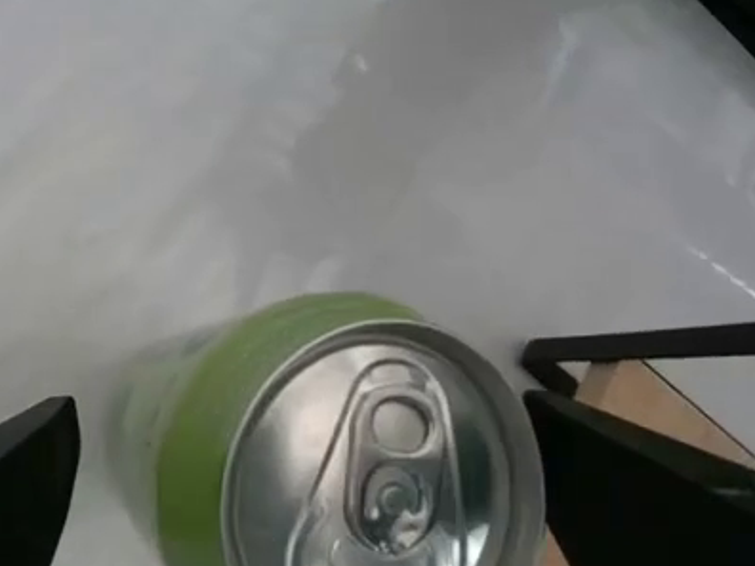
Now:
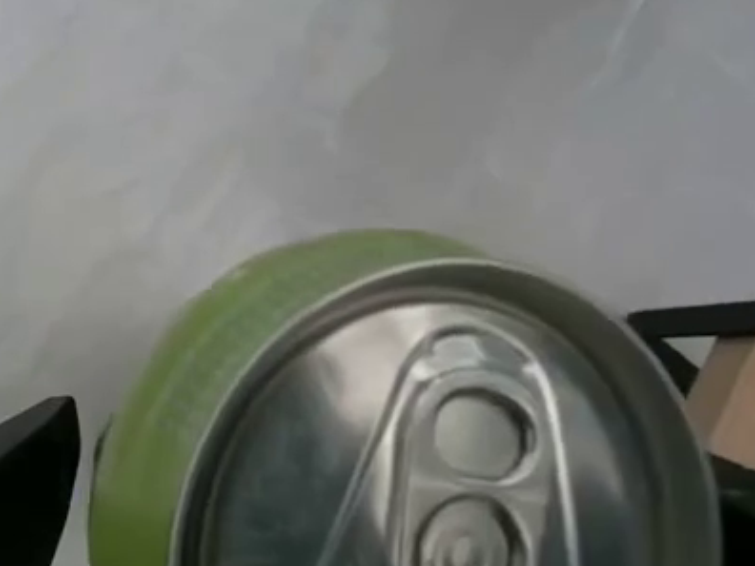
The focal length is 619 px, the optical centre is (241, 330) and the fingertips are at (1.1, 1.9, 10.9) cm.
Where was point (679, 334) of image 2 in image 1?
[565, 359]
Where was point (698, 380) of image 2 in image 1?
[578, 391]
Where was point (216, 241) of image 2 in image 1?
[186, 276]
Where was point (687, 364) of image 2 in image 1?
[571, 380]
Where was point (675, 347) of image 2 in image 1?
[563, 368]
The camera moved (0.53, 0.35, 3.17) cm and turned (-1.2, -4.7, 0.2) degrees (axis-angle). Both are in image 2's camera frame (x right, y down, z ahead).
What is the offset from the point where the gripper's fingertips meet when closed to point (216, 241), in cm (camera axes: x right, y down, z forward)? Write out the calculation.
In image 1: (186, 276)
Lens distortion: small, but there's too little parallax to triangulate reliably
Estimated depth: about 18.0 cm
Right of the camera = (x - centre x) * depth / focal length = (216 - 241) * 18.0 / 619 = -0.7 cm
Down from the camera = (y - centre y) * depth / focal length = (241 - 330) * 18.0 / 619 = -2.6 cm
Offset = (right, down, depth) - fingertips = (-0.7, -2.6, 18.0) - (1.1, 1.9, 10.9) = (-1.8, -4.5, 7.1) cm
Would the fingertips close on that exact spot? no
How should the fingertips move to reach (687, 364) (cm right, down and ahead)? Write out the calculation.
In image 1: (571, 380)
Lens distortion: small
With the camera's turn undone = (571, 380) rotated by (1.2, 4.7, -0.2) degrees = (639, 368)
Disparity in x = 639 - 687 = -48 px
Pixels from centre = 639 - 241 = 398 px
Depth = (focal length * move right - pixels from centre * move ahead) / disparity = (619 * 0.53 - 398 * 3.17) / (-48) = (328.07 - 1261.66) / (-48) = -933.59 / (-48) = 19.4 cm
Right of the camera = (x - centre x) * depth / focal length = (687 - 241) * 19.4 / 619 = 14.0 cm
Down from the camera = (y - centre y) * depth / focal length = (364 - 330) * 19.4 / 619 = 1.1 cm
Offset = (right, down, depth) - fingertips = (14.0, 1.1, 19.4) - (1.1, 1.9, 10.9) = (12.9, -0.8, 8.5) cm
Would the fingertips close on that exact spot? no
